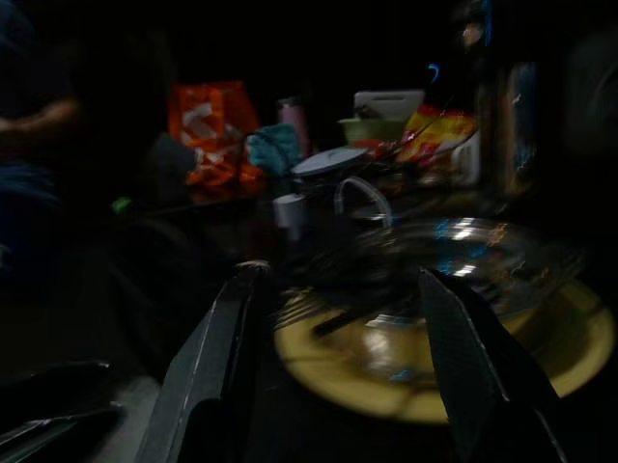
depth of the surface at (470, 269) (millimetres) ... 257
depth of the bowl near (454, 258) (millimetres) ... 270
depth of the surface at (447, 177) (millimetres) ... 575
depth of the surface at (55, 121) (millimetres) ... 1041
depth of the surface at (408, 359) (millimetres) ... 216
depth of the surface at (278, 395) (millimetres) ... 239
